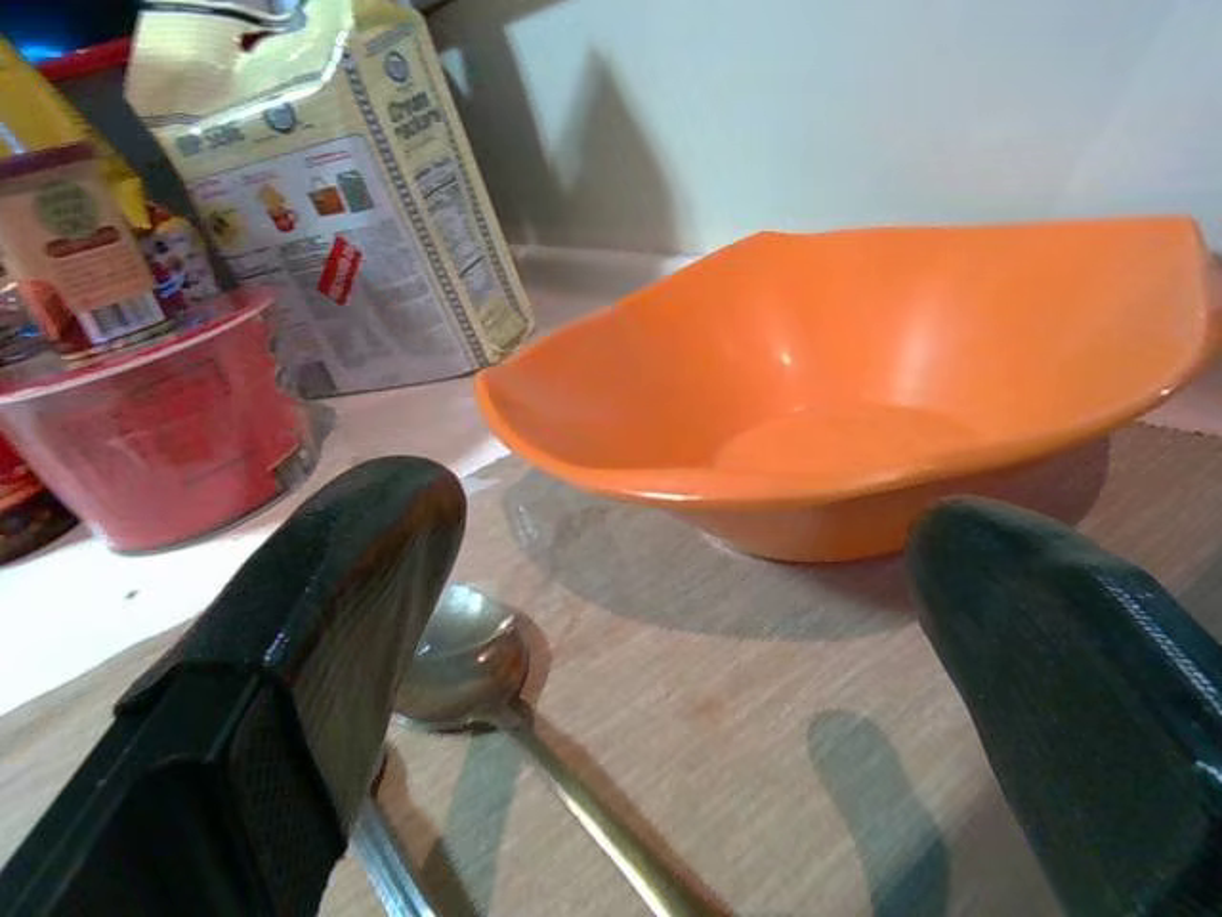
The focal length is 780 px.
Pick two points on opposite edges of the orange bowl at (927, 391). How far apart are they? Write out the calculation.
Physical span ≈ 16.5 cm
Edge pixels: (483, 410), (1185, 380)
Span in the image = √((1185 - 483)² + (410 - 380)²) = 703 px
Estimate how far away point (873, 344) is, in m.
0.288
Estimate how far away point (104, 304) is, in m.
0.335
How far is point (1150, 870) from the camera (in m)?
0.060
